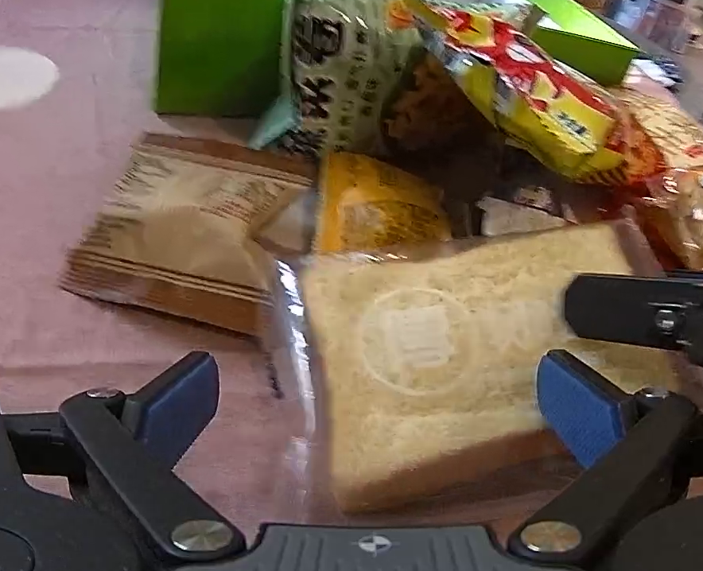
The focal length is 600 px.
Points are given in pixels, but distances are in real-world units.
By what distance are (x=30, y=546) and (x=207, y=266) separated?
148mm

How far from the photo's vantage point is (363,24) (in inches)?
8.69

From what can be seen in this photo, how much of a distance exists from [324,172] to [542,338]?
12.5cm

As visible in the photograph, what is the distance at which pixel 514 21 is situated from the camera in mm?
245

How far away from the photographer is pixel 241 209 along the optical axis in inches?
8.28

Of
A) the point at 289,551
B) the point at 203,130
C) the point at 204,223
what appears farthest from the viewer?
the point at 203,130

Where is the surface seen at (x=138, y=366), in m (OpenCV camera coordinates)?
(-0.068, 0.027, 0.181)

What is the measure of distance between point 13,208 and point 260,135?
0.118m

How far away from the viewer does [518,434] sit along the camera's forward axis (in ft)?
0.497

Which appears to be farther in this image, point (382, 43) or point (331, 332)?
point (382, 43)

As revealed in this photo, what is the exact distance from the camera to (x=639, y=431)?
3.30 inches

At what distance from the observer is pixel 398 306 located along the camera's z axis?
17.7 cm

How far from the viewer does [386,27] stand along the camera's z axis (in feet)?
0.731

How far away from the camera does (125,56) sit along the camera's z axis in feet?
0.992

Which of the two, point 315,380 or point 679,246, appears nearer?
point 315,380

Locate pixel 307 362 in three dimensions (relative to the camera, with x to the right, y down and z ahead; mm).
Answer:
(-13, 22, 172)

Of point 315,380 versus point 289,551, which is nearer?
point 289,551

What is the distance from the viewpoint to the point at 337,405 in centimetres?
16.1

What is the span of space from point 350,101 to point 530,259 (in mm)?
107

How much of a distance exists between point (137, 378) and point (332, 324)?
0.064m

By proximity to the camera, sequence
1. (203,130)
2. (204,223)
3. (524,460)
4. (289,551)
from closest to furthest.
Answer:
(289,551), (524,460), (204,223), (203,130)

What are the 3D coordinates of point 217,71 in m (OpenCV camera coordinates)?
(-0.064, -0.100, 0.263)

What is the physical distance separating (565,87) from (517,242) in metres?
0.055
